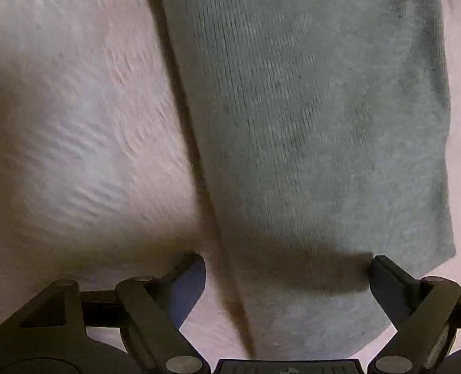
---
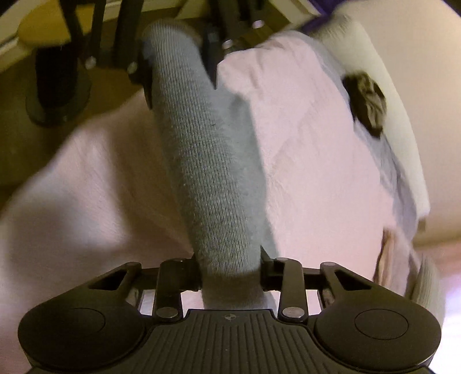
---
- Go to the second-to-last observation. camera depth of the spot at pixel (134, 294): 0.08m
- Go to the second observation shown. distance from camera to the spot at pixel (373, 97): 0.78m
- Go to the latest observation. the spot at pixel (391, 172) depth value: 0.93m
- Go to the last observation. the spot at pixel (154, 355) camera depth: 0.04m
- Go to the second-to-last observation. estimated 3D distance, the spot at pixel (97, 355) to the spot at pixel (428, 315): 0.07m
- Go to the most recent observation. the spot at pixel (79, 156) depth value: 0.13m
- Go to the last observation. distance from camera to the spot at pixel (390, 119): 0.89m
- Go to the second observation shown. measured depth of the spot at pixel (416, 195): 0.97m
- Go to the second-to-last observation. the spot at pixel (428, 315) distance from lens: 0.07m
